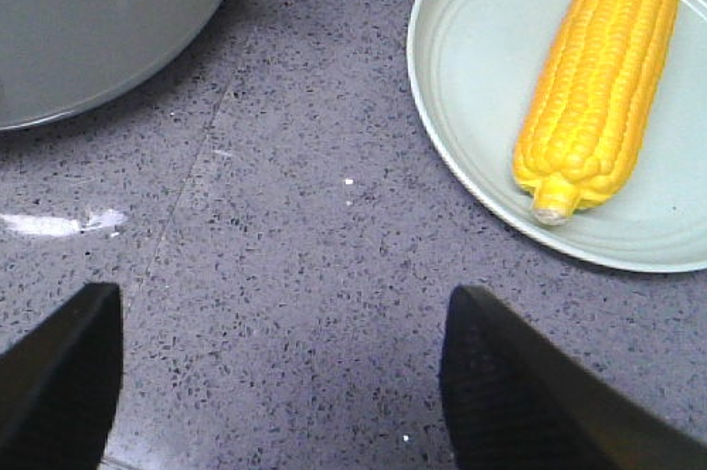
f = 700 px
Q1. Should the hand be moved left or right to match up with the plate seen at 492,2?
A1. Right

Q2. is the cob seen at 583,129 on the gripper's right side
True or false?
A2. True

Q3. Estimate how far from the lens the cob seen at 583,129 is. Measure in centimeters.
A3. 29.3cm

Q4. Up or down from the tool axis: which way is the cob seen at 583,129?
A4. Down

